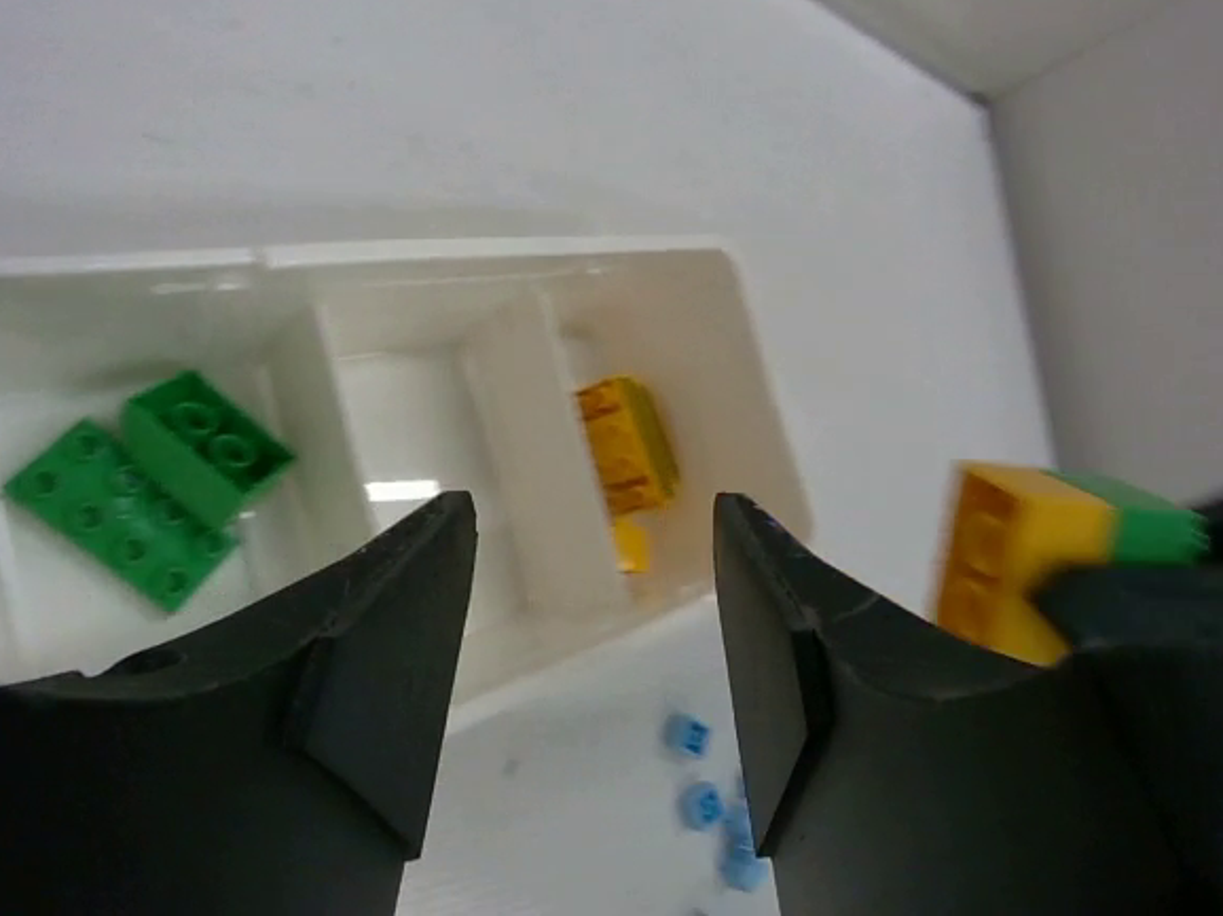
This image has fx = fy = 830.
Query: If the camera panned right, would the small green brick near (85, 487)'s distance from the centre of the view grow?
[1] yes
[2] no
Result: [1]
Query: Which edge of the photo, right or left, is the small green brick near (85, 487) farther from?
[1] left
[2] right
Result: [2]
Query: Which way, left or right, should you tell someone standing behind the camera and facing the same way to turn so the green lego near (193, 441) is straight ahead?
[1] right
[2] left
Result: [2]
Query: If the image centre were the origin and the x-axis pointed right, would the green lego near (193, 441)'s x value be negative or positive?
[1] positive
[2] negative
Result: [2]
